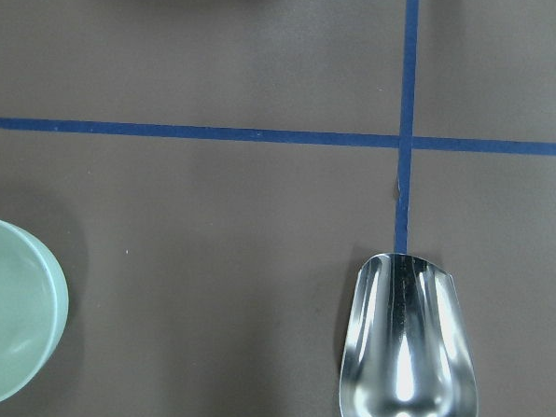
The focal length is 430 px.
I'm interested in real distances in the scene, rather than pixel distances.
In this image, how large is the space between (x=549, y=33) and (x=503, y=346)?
255 millimetres

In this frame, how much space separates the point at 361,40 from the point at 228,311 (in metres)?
0.246

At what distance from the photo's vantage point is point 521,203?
345 mm

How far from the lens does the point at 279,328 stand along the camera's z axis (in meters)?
0.348

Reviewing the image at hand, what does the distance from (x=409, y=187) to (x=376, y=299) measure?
94mm

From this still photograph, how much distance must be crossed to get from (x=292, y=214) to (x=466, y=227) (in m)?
0.139

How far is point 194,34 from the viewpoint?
357 millimetres

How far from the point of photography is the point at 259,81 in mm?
354

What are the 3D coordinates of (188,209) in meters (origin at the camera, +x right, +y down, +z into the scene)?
(-0.073, 0.001, 0.354)

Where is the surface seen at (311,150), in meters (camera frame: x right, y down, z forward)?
(0.027, -0.047, 0.352)

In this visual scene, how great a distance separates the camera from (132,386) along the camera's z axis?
35.0 centimetres

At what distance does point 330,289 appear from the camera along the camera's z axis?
0.348 metres

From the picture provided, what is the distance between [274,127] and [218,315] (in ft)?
0.525

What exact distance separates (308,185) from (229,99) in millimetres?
97

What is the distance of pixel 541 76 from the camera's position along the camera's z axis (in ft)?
1.141

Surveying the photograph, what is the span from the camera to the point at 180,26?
1.174 ft

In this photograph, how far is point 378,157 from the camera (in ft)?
1.148

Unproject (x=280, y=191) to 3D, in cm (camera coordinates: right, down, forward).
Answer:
(0.2, -1.4, 35.2)
